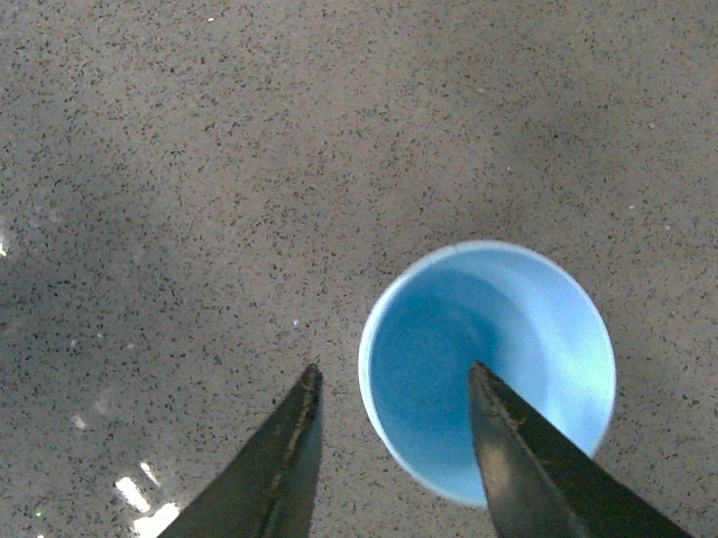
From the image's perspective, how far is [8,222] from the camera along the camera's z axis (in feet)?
0.722

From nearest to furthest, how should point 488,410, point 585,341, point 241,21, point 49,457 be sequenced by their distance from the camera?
point 488,410
point 585,341
point 49,457
point 241,21

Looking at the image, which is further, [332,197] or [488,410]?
[332,197]

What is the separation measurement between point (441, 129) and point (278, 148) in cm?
8.9

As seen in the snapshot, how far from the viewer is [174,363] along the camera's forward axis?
8.55 inches

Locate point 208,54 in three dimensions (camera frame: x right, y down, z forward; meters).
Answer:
(-0.082, -0.120, 0.241)

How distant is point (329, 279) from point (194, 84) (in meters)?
0.128

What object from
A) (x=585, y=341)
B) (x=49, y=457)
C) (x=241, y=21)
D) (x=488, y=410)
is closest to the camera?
(x=488, y=410)

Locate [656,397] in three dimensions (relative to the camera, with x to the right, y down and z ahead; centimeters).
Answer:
(15.8, 6.5, 23.4)

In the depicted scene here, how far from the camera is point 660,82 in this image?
26.2 cm

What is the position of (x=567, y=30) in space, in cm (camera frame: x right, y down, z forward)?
(12.3, -14.4, 26.2)

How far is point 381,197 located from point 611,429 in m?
0.170

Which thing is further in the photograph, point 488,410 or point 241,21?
point 241,21

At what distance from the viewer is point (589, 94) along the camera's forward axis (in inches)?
10.10

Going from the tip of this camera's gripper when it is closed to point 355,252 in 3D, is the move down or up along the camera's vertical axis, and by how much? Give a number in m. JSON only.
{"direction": "up", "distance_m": 0.034}

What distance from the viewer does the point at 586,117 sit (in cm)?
25.4

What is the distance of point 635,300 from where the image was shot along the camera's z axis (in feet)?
0.791

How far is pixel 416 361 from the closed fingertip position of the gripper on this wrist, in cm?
12.3

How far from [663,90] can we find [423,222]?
169 mm

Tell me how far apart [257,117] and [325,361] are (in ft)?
0.440

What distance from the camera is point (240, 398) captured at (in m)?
0.217

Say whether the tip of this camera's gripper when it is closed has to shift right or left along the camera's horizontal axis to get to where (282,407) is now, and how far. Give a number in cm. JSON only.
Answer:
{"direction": "left", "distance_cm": 2.2}

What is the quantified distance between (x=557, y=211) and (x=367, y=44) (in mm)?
141

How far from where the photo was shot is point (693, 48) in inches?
10.51

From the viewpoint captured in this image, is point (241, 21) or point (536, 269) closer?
point (536, 269)

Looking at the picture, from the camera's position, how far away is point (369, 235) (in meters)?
0.234

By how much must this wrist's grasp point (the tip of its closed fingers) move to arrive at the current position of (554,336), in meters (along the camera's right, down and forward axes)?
(0.063, 0.000, 0.060)
